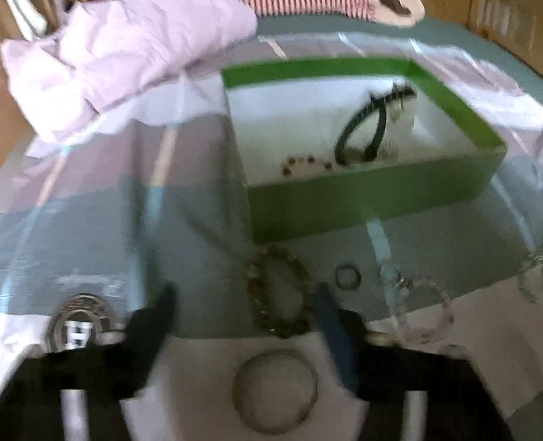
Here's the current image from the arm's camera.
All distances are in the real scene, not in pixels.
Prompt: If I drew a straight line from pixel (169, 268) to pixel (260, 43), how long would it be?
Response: ~54.4 cm.

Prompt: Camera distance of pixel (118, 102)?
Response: ~37.9 cm.

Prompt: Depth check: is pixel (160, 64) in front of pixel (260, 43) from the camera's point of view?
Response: Yes.

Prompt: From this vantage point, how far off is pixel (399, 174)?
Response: ~18.2 cm.

